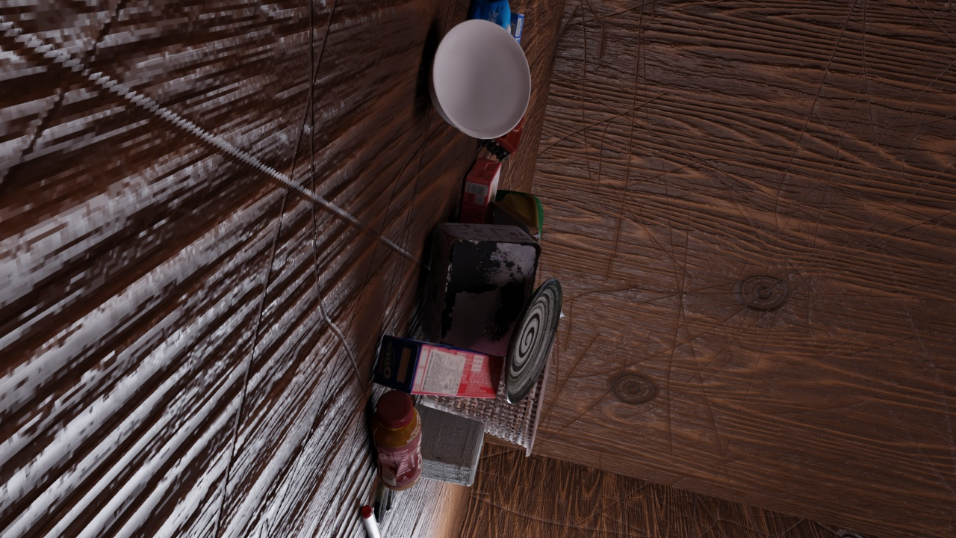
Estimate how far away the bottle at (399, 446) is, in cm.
80.8
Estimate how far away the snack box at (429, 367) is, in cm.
81.8
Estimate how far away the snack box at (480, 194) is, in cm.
114.7
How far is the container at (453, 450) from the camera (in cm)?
106.4
